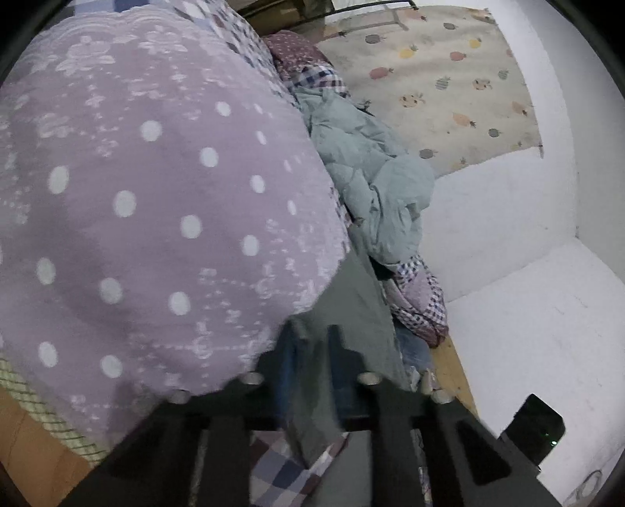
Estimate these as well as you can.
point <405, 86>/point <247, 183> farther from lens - Point <405, 86>
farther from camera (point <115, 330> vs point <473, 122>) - Point <473, 122>
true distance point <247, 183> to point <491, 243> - 201.9 centimeters
